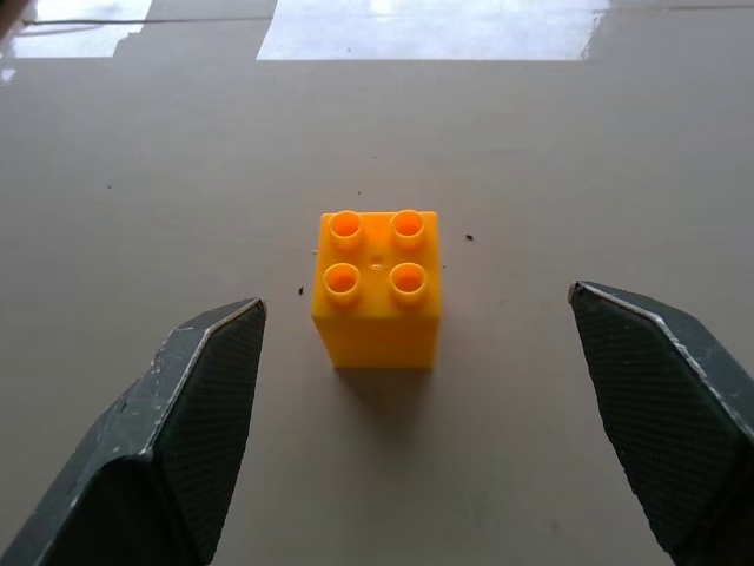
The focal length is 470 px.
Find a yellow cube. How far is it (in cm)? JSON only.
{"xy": [378, 297], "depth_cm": 11.5}
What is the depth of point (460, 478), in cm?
12.4
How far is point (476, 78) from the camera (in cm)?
21.9
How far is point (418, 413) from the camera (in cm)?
13.6
